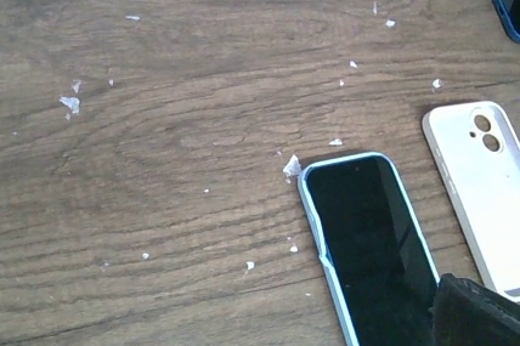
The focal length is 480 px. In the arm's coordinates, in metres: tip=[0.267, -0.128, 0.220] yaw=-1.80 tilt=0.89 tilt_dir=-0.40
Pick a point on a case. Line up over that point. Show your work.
Case: at (329, 271)
Spot straight below the gripper: (142, 341)
Gap right in the picture ≈ 0.119 m
Gap up in the picture ≈ 0.042 m
Picture right, in the arm's axes = (cos(yaw), sin(yaw)) = (cos(-1.80), sin(-1.80)) = (-0.227, -0.974)
Picture up, in the arm's axes = (-sin(yaw), cos(yaw)) = (0.974, -0.227)
Move = gap right · picture right + gap up · picture up = 0.119 · (-0.227, -0.974) + 0.042 · (0.974, -0.227) = (0.014, -0.125) m
New position = tip + move = (0.267, -0.128) + (0.014, -0.125) = (0.281, -0.253) m
Length of the move = √(0.014² + (-0.125)²) = 0.126 m
Already lined up (within 0.02 m)? 0.126 ≥ 0.02, so no
